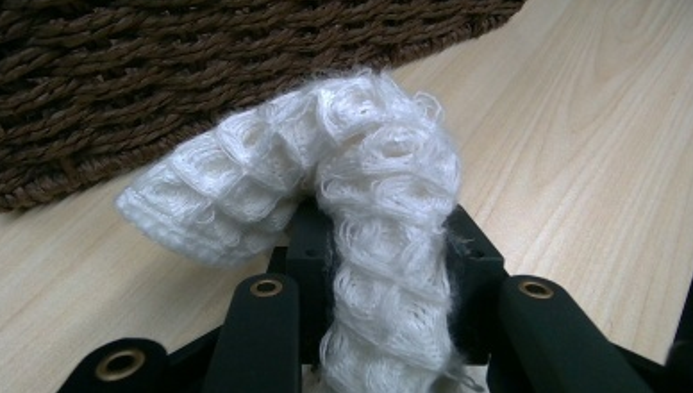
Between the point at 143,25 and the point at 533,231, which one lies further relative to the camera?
the point at 533,231

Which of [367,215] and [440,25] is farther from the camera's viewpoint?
[440,25]

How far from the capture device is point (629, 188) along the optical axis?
6.88 inches

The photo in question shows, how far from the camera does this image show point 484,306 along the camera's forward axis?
74 millimetres

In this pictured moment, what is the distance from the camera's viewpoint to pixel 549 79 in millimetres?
201

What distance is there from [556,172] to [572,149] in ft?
0.06

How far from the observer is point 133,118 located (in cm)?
14.5

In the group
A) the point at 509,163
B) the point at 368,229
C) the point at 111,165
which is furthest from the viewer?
the point at 509,163

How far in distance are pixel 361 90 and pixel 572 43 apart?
0.660 feet

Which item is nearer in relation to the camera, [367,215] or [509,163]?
[367,215]

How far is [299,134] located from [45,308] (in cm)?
12.1

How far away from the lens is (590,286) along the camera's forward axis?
15.2cm

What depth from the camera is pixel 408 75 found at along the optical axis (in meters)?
0.19

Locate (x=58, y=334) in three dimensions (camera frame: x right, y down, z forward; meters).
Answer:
(-0.096, 0.046, 0.126)

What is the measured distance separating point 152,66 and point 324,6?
0.225 ft

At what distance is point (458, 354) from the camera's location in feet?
0.25

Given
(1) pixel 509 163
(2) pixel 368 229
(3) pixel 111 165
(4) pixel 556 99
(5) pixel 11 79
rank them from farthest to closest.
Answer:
(4) pixel 556 99, (1) pixel 509 163, (3) pixel 111 165, (5) pixel 11 79, (2) pixel 368 229

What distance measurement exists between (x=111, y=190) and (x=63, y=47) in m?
0.06

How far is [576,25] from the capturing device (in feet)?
0.73

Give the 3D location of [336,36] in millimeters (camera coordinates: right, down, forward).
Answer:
(-4, -70, 170)

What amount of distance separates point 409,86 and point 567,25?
0.11 metres

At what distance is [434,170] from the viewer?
2.82 inches

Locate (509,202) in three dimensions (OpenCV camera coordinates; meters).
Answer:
(0.070, 0.003, 0.165)
